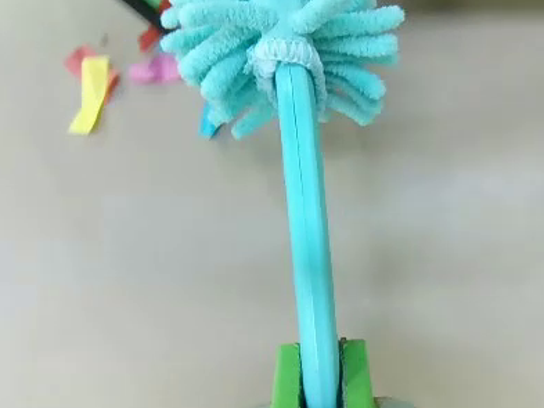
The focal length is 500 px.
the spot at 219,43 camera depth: 145 millimetres.
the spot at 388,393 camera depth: 240 millimetres.
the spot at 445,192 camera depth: 245 millimetres.
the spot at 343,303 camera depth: 253 millimetres.
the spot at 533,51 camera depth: 238 millimetres.
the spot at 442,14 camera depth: 255 millimetres.
